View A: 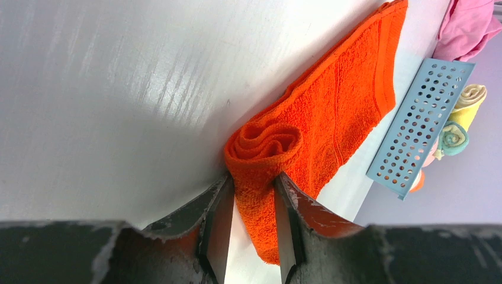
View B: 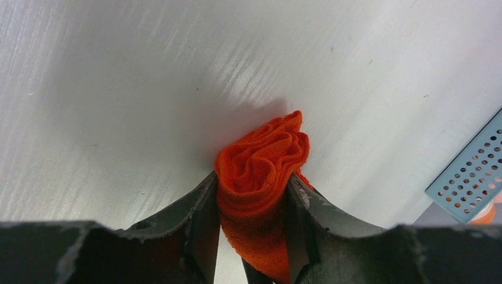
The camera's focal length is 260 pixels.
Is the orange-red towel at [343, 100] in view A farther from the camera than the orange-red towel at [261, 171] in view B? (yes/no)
yes
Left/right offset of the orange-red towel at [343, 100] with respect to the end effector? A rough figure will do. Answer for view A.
3 inches right
